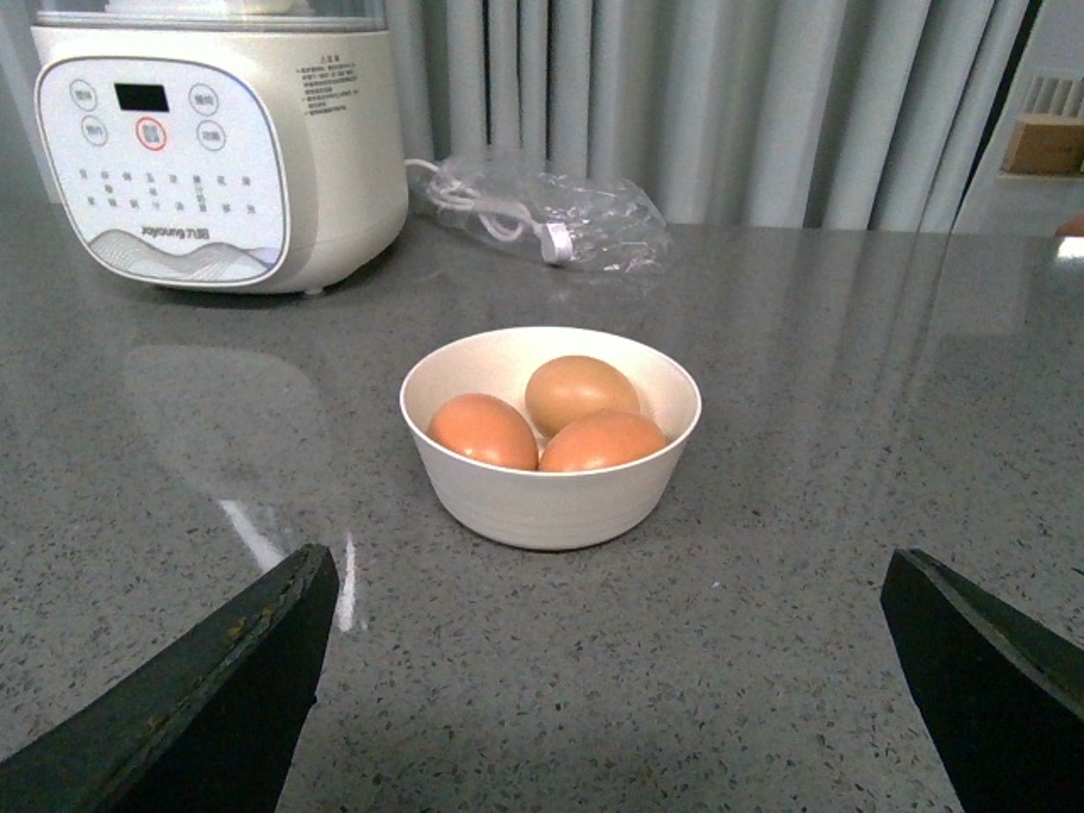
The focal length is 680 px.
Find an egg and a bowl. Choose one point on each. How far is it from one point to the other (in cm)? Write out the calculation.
Egg: at (476, 424), depth ≈ 25.6 cm
Bowl: at (525, 508), depth ≈ 23.4 cm
Gap across the image ≈ 3.5 cm
Depth gap = 25.6 - 23.4 = 2.2 cm
Distance = sqrt(gap across the image^2 + depth gap^2) = sqrt(3.5^2 + 2.2^2) = 4.1 cm
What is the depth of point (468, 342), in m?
0.302
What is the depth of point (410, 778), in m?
0.180
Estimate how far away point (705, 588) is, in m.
0.241
